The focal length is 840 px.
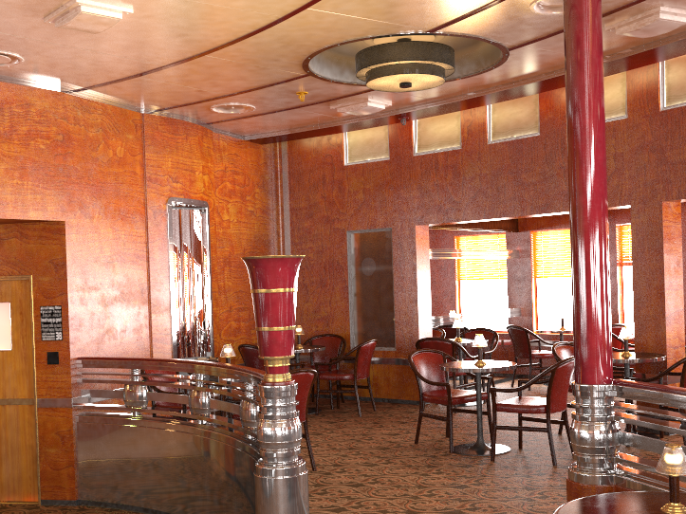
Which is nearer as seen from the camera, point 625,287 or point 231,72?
point 231,72

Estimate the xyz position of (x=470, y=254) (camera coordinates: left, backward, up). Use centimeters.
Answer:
(-162, -1075, 3)

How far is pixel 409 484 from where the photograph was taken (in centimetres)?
591

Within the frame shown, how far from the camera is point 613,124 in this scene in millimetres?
7788

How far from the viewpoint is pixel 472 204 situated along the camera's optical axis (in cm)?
906

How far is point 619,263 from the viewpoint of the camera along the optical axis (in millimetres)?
10845

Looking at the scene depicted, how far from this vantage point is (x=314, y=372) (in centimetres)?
638

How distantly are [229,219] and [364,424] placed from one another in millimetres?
2876

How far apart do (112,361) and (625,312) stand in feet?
22.1

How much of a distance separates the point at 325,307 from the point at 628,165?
4153 millimetres

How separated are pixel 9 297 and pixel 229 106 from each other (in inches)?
110

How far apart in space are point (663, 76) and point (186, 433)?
16.6 feet

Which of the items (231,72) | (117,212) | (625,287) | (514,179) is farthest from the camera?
(625,287)

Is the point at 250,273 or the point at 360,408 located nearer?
the point at 250,273

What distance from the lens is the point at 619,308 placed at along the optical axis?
1081 centimetres

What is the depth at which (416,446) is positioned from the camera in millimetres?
7238

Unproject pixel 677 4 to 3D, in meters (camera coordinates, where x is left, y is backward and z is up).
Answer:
(-2.21, -5.60, 1.66)

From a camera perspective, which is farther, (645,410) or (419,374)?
(419,374)

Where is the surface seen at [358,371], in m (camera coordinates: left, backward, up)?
(-0.16, -8.97, -1.23)

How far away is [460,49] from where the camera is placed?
7.32 meters

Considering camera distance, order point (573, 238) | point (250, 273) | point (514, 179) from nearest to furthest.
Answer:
point (573, 238), point (250, 273), point (514, 179)

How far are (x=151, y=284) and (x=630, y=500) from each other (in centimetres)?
583

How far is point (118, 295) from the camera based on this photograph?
25.6 feet
